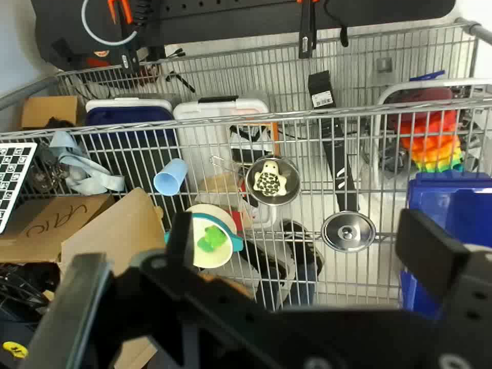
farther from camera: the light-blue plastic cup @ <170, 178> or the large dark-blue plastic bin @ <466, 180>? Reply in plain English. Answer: The light-blue plastic cup is deeper.
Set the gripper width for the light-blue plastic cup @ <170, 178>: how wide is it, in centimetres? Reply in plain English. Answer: Around 4.6 cm across.
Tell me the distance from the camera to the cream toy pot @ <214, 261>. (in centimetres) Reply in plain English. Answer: 75.9 cm or so.
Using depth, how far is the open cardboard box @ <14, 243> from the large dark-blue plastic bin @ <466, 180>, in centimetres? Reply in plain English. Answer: roughly 78.2 cm
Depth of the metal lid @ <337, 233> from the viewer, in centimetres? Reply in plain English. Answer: I'd estimate 71.2 cm.
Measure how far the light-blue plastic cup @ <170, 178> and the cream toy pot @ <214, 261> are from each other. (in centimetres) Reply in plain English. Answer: Close to 19.7 cm.
